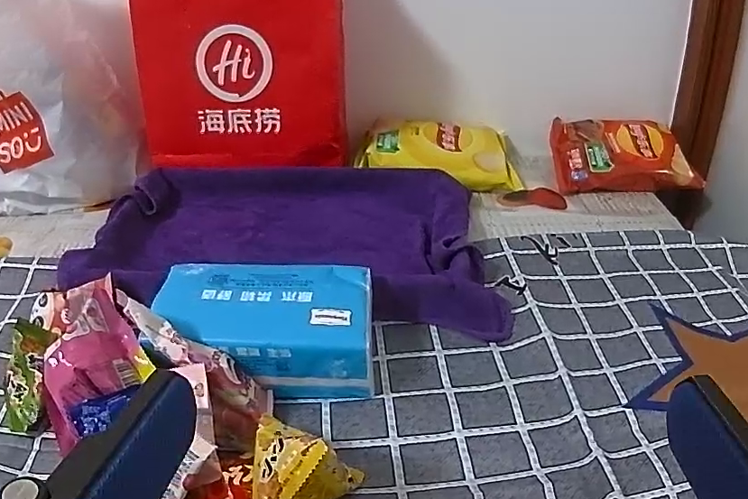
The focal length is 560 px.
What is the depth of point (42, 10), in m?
0.44
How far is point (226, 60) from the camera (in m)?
0.53
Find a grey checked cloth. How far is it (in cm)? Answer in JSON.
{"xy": [512, 487], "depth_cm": 29.9}
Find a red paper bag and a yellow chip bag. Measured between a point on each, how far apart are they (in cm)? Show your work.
Red paper bag: at (241, 54), depth: about 52.9 cm
Yellow chip bag: at (435, 149), depth: about 63.1 cm
Difference across the image: about 21.8 cm
Depth difference = 63.1 - 52.9 = 10.2 cm
Straight-line distance = sqrt(difference across the image^2 + depth difference^2) = sqrt(21.8^2 + 10.2^2) = 24.1 cm
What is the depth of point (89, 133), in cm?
52.4
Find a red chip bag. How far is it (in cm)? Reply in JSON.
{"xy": [620, 153], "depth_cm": 65.8}
